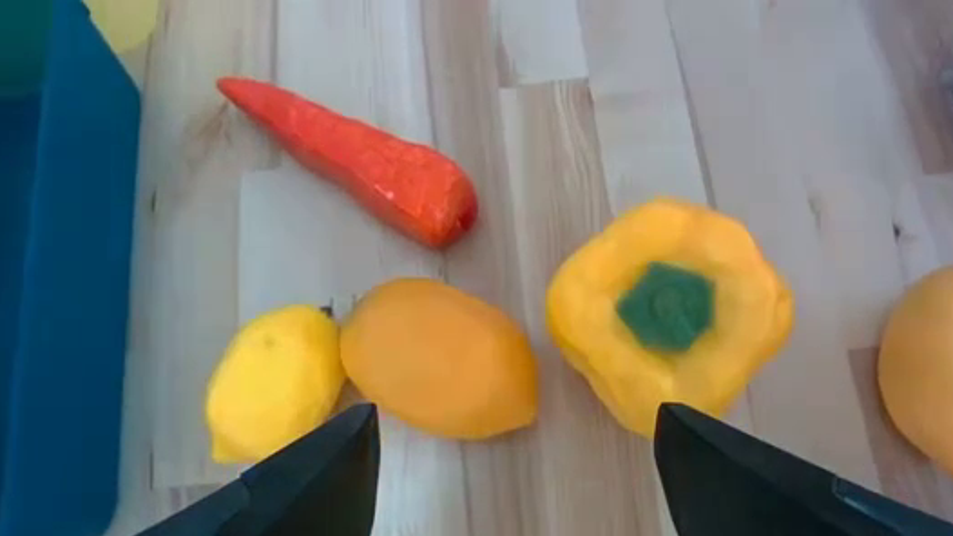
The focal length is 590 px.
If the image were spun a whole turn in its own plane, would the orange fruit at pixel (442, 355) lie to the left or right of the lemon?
Right
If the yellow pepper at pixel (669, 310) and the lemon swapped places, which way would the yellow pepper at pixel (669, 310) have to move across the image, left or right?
Left
